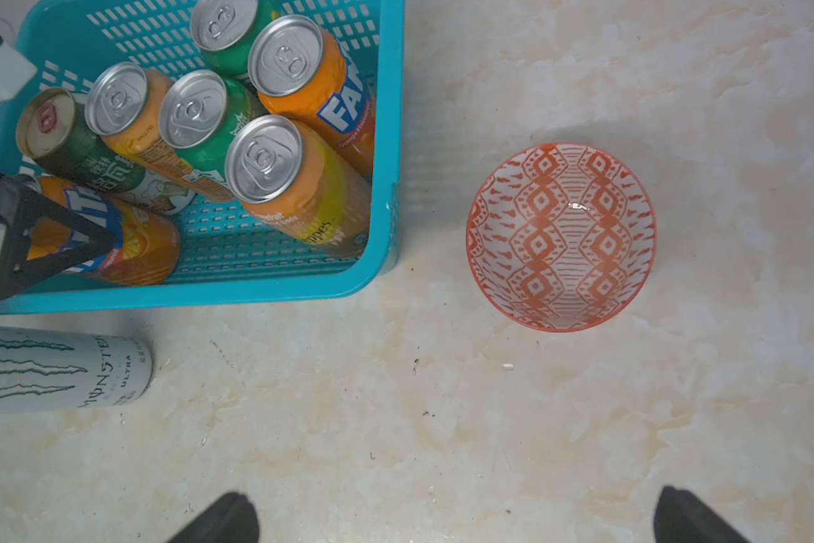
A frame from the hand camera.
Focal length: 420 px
<question>Left of the end effector or right of it, where's the small orange-patterned dish at pixel 560,236? Format: JSON</question>
<answer>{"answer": "right"}</answer>
<question>Q: how far are the fingertips from the orange can at pixel 137,242 in mm? Format: JSON</question>
<answer>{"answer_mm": 368}</answer>
<question>Is the gap between the fingertips and the turquoise basket at pixel 394,86 smaller than 100 millimetres? Format: JSON</question>
<answer>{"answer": false}</answer>
<question>where's the gold-topped can at pixel 52,125 from the tool tip, lateral vertical and depth
(Unit: mm) Format: JSON Count right and up and forward as positive.</question>
<answer>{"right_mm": -298, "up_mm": 31, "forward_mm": 249}</answer>
